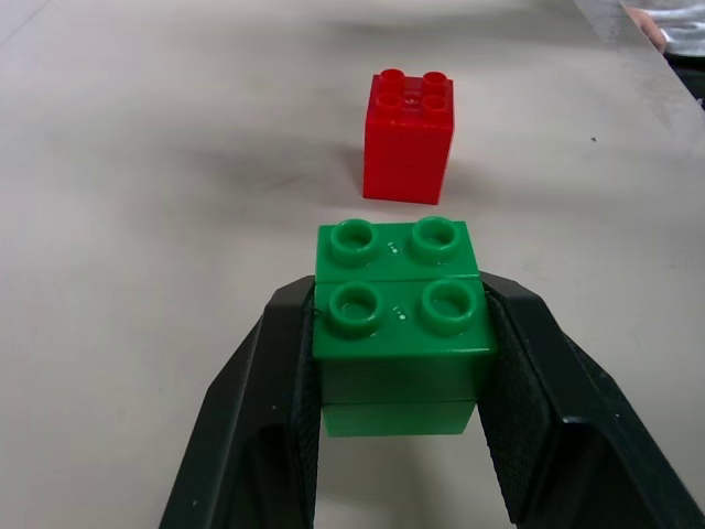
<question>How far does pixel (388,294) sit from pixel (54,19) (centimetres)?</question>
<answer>About 31 cm</answer>
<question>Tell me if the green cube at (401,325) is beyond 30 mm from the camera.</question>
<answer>Yes</answer>
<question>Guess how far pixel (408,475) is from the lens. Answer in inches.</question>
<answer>About 4 in</answer>
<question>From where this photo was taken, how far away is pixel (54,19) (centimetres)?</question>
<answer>About 27 cm</answer>
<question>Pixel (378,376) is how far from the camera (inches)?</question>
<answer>About 3 in</answer>
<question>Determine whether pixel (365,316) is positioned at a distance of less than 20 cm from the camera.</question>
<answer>Yes</answer>
